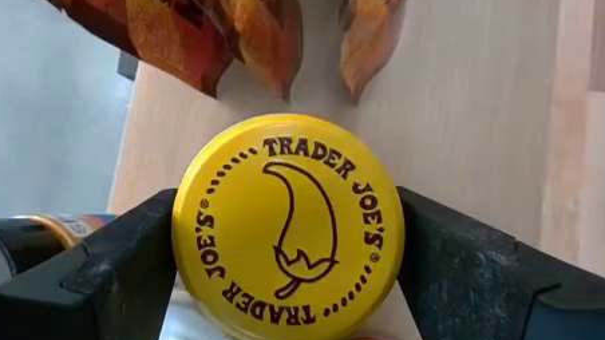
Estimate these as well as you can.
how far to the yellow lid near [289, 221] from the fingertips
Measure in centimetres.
2.5
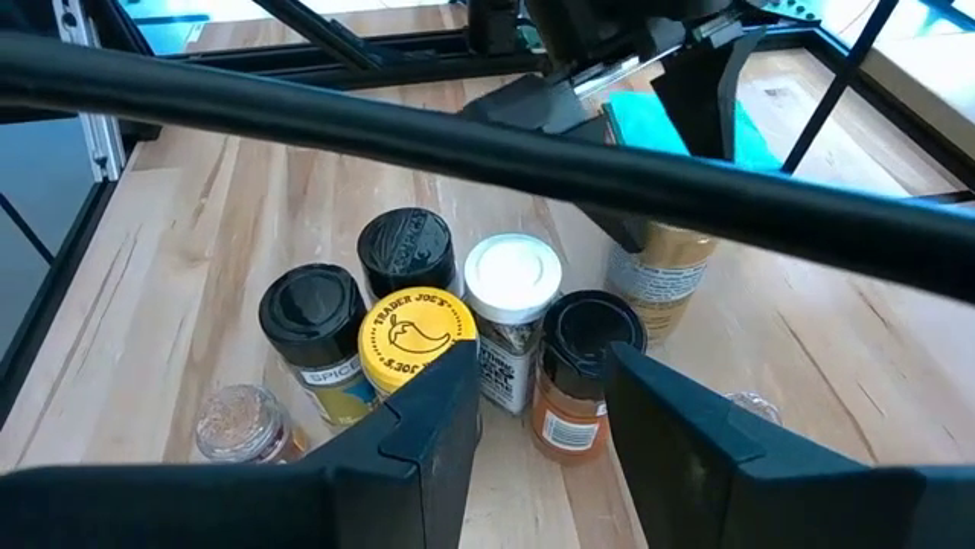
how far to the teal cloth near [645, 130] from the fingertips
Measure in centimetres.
38.6
